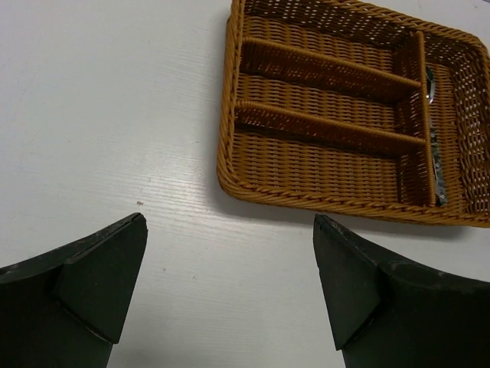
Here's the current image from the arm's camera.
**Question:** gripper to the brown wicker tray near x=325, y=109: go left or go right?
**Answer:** Right.

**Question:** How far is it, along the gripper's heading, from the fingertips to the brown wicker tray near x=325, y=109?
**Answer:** Approx. 271mm.

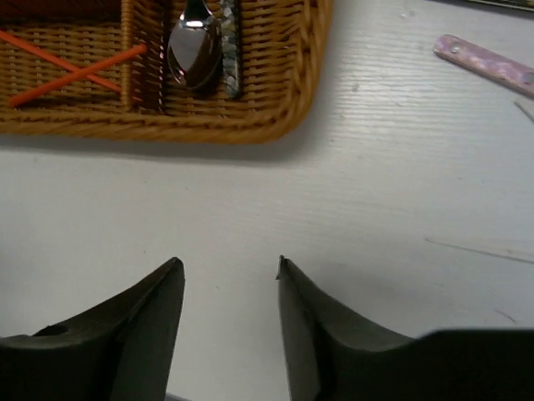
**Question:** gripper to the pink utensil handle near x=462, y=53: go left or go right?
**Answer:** Right.

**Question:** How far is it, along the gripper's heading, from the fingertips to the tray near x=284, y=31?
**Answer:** Approx. 185mm.

